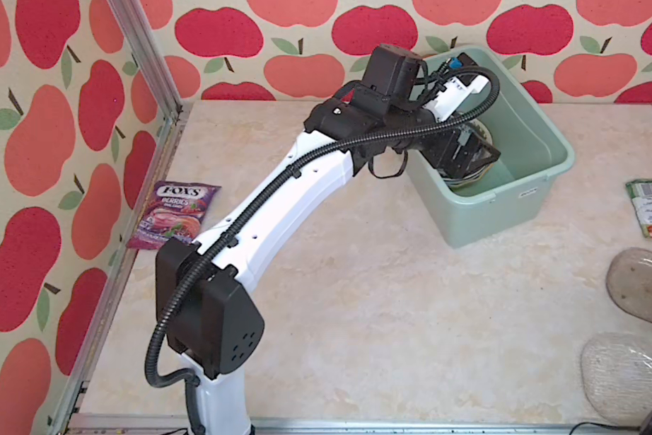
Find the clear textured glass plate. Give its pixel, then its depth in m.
(598, 365), 0.854 m
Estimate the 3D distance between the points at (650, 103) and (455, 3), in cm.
56.7
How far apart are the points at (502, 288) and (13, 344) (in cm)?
77.9
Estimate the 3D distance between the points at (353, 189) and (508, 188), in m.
0.36
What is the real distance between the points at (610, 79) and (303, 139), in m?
0.91
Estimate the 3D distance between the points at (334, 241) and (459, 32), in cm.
52.0
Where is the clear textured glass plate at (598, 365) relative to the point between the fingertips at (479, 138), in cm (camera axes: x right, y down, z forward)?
21.0, 37.0, 8.5
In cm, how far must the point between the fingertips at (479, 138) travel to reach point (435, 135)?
10.9
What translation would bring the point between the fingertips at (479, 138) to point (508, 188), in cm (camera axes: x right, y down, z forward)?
6.3, 7.9, 8.8
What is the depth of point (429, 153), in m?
0.71
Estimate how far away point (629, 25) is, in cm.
111.2
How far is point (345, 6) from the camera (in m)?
1.08
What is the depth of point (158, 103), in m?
1.24
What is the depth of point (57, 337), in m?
0.85
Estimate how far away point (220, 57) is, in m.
1.17
